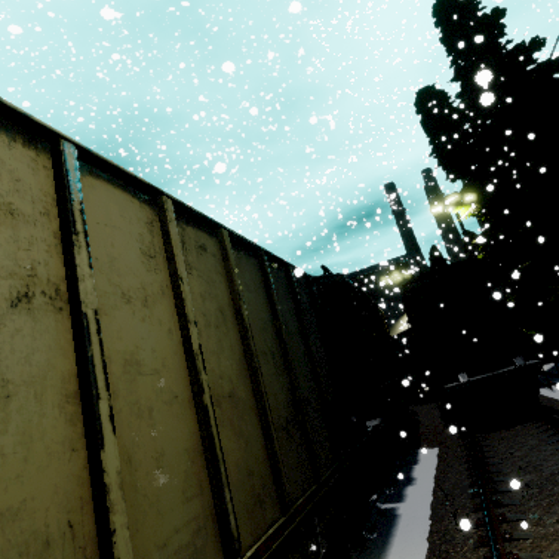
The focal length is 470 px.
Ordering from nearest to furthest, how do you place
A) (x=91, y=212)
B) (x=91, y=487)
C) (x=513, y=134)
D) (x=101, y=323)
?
(x=91, y=487)
(x=101, y=323)
(x=91, y=212)
(x=513, y=134)

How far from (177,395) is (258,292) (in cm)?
246

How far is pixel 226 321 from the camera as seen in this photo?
4.67 meters

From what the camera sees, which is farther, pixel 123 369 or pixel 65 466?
pixel 123 369

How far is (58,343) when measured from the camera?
2598 mm

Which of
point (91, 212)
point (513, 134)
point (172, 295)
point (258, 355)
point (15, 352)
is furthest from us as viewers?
point (513, 134)

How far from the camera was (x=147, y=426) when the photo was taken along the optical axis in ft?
10.1

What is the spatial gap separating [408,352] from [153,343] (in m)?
26.7

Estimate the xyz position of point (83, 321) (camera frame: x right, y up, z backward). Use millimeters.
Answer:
(-1062, -209, -2700)

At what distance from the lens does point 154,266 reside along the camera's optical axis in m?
3.74

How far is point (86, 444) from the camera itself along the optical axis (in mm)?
2579

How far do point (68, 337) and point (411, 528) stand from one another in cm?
732

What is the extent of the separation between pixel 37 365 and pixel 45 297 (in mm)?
369

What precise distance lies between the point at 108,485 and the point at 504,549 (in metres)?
5.44

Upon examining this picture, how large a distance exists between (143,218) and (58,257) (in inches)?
42.6

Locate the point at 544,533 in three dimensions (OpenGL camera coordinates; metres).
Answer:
(3.38, -3.17, -6.18)

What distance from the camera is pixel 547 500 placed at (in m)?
7.23

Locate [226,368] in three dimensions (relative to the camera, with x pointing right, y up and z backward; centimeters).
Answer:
(-46, -76, -436)

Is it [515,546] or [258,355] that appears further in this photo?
[515,546]

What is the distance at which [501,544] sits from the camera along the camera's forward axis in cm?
607

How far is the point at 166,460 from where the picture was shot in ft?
10.4

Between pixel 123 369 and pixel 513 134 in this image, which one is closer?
pixel 123 369

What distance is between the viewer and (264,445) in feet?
15.2
